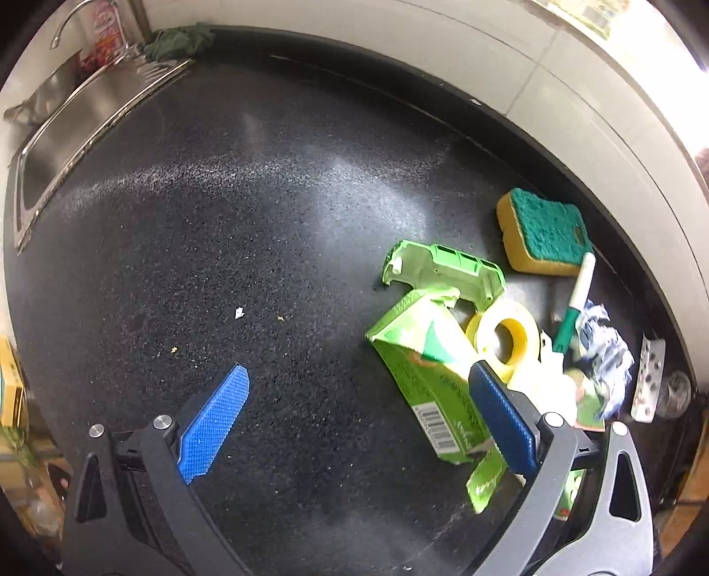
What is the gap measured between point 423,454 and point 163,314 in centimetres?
20.0

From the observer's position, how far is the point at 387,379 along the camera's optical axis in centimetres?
16.2

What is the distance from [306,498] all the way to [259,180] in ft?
0.757

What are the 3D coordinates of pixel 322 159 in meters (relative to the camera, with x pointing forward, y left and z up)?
(0.205, 0.027, 0.106)

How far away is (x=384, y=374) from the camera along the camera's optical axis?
163 millimetres

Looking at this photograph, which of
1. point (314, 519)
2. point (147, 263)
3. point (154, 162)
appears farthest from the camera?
point (154, 162)

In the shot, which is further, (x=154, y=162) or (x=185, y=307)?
(x=154, y=162)

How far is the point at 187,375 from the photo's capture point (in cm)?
14.7

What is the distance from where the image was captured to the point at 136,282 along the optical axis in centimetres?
15.9

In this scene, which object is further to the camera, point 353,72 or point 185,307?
point 353,72

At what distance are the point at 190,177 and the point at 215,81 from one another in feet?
0.573

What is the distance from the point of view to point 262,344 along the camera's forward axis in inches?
6.30

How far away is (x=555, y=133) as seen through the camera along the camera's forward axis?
0.178 metres

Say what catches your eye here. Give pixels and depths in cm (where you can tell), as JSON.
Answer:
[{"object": "sink", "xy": [58, 146]}, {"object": "dark countertop", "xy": [266, 200], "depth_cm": 18.9}, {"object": "crumpled wrapper", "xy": [605, 350]}, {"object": "green carton", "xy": [421, 368], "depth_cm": 13.5}]

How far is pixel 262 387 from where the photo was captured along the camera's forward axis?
0.152m

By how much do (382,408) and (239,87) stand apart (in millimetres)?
352

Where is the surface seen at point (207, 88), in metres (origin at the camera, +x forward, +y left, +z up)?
(0.230, 0.183, 0.246)

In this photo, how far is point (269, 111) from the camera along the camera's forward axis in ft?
0.719
